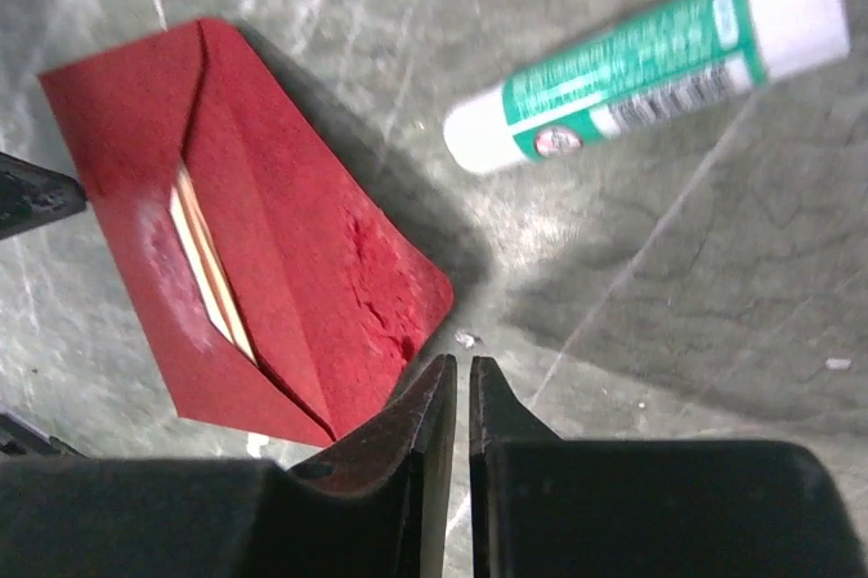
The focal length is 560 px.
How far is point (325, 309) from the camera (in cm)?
19.4
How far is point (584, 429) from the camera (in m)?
0.17
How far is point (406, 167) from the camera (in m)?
0.16
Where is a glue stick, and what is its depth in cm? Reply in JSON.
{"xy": [716, 43], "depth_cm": 9.0}
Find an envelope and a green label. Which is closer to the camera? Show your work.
Envelope: pixel (174, 101), depth ≈ 19.1 cm
Green label: pixel (641, 75), depth ≈ 9.8 cm
Compare the depths: 9.8 < 19.1
Closer: green label
